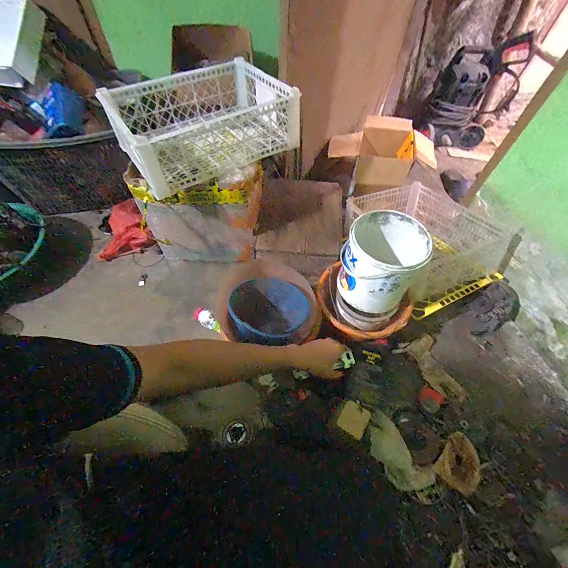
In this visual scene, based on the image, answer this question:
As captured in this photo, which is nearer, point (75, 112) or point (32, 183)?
point (75, 112)

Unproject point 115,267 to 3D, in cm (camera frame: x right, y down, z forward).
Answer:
(-56.8, -5.4, 96.8)

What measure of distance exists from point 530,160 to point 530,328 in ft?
1.606

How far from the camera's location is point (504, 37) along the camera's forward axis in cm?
127.9

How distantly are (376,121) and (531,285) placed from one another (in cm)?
81.7

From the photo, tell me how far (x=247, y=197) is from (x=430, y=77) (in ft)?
4.119

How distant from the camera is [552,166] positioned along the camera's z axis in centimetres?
78.8

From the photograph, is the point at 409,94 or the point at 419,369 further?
the point at 409,94

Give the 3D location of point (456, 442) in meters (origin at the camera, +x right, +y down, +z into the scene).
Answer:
(0.418, 0.386, 0.700)

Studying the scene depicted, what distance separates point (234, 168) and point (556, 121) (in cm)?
84.5

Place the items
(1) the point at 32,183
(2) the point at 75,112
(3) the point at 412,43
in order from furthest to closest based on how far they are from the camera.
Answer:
1. (3) the point at 412,43
2. (1) the point at 32,183
3. (2) the point at 75,112

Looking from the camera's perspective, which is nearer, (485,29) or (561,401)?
(561,401)

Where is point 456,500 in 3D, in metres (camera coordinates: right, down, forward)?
(0.373, 0.468, 0.623)

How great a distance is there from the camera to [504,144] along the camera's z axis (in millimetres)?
849

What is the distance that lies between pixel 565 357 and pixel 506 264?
0.961 ft

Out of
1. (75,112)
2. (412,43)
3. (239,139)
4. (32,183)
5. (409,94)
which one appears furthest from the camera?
(409,94)

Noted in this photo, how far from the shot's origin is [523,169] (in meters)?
0.839

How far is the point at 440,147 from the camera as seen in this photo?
4.761 feet

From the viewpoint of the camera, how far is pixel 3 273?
0.832 meters

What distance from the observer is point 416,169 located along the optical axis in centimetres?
107.8

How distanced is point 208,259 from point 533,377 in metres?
1.059

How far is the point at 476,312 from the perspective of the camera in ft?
2.880

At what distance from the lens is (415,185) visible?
106.3 cm
